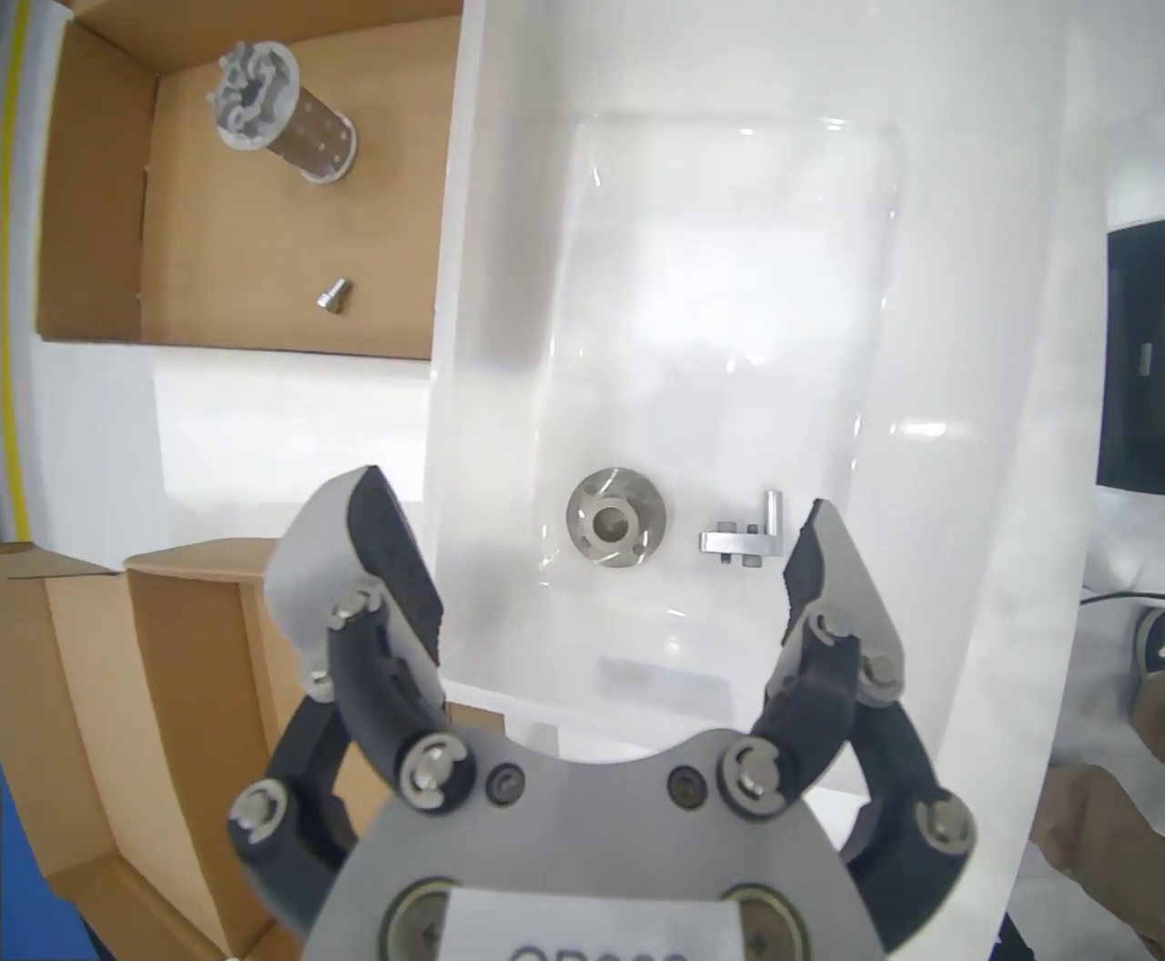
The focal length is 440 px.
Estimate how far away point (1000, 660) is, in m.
0.22
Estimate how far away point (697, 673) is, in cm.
24.9
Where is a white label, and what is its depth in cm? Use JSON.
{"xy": [487, 925], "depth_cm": 4.7}
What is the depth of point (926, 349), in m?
0.21
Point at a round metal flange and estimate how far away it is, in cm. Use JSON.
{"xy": [616, 515], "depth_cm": 23.8}
